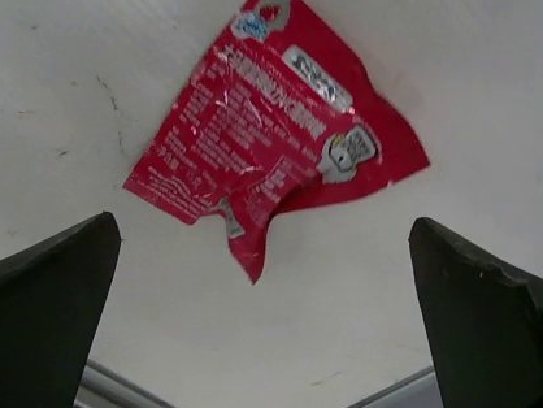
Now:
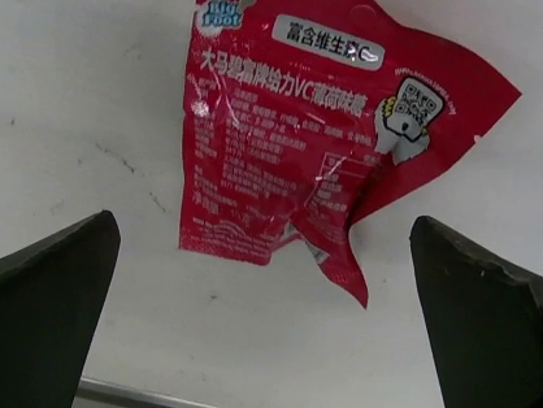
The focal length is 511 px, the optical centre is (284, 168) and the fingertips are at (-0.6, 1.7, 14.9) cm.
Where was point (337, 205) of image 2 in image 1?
[274, 196]
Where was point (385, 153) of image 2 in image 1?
[320, 172]
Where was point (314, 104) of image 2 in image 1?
[289, 118]
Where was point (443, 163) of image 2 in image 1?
[358, 193]
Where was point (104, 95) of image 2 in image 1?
[129, 42]
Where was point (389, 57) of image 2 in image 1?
[353, 107]
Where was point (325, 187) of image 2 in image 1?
[272, 179]
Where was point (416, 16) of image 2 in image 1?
[383, 88]
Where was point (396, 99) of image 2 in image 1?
[344, 137]
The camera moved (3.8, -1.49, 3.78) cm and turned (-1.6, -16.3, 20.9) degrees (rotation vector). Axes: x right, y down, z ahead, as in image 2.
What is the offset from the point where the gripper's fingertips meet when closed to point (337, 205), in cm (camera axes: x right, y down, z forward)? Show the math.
In image 1: (274, 196)
Lens distortion: small
Corrected for the turn = (274, 196) rotated by (1.6, 16.3, -20.9) degrees = (428, 157)
Shift in x = 428 - 337 = 91 px
Pixels from centre = 428 - 284 = 144 px
Depth = (focal length * move right - pixels from centre * move ahead) / shift = (511 * 3.8 - 144 * 3.78) / 91 = (1941.8 - 544.32) / 91 = 1397.48 / 91 = 15.4 cm
Right of the camera = (x - centre x) * depth / focal length = (337 - 284) * 15.4 / 511 = 1.6 cm
Down from the camera = (y - centre y) * depth / focal length = (205 - 168) * 15.4 / 511 = 1.1 cm
Offset = (right, down, depth) - fingertips = (1.6, 1.1, 15.4) - (-0.6, 1.7, 14.9) = (2.2, -0.6, 0.5) cm
Between the fingers? maybe
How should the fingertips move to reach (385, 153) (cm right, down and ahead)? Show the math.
In image 1: (320, 172)
Lens distortion: small
Corrected for the turn = (320, 172) rotated by (1.6, 16.3, -20.9) degrees = (466, 116)
Shift in x = 466 - 385 = 81 px
Pixels from centre = 466 - 284 = 182 px
Depth = (focal length * move right - pixels from centre * move ahead) / shift = (511 * 3.8 - 182 * 3.78) / 81 = (1941.8 - 687.96) / 81 = 1253.84 / 81 = 15.5 cm
Right of the camera = (x - centre x) * depth / focal length = (385 - 284) * 15.5 / 511 = 3.1 cm
Down from the camera = (y - centre y) * depth / focal length = (153 - 168) * 15.5 / 511 = -0.5 cm
Offset = (right, down, depth) - fingertips = (3.1, -0.5, 15.5) - (-0.6, 1.7, 14.9) = (3.7, -2.2, 0.6) cm
Between the fingers? no
